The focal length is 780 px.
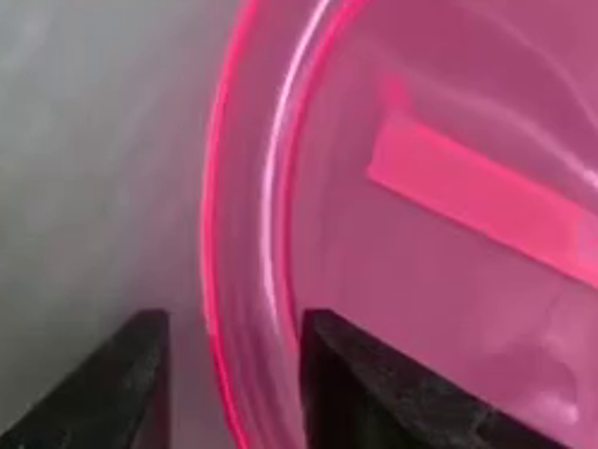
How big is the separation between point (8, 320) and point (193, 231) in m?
0.028

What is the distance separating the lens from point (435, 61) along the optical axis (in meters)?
0.128

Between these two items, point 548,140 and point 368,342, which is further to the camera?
point 548,140

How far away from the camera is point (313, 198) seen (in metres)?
0.117

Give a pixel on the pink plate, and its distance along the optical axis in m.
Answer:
(546, 188), 0.138 m

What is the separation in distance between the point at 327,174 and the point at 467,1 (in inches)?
1.53

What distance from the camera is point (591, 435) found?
0.143 metres

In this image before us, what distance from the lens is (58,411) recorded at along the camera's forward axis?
0.070m

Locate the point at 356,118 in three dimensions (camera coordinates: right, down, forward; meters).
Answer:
(0.008, -0.016, 0.121)

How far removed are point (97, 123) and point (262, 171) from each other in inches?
1.02

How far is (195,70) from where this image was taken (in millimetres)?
106

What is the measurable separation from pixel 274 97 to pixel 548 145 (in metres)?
0.051

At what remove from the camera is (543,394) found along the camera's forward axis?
138mm

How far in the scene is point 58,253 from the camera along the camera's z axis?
0.096 meters

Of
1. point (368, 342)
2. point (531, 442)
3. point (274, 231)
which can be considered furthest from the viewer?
point (274, 231)

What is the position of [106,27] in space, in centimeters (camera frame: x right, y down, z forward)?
(-2.5, -2.6, 10.0)

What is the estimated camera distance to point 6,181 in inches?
3.66

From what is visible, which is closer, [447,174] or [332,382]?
[332,382]
